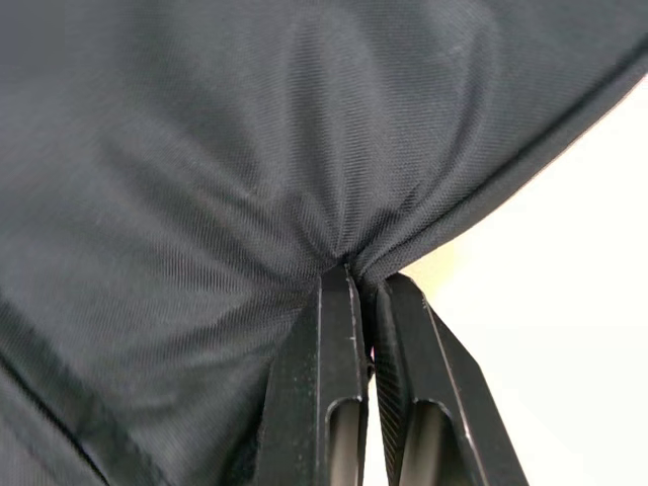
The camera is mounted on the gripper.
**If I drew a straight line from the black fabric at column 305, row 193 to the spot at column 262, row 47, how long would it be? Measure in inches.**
About 1.5 inches.

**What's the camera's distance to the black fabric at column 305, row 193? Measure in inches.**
About 3.9 inches.

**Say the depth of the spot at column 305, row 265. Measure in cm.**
About 10.1 centimetres.

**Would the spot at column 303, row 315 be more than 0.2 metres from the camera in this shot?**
Nope.

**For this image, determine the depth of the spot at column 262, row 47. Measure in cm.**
About 9.9 centimetres.

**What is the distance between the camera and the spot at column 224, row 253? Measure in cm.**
About 10.5 centimetres.

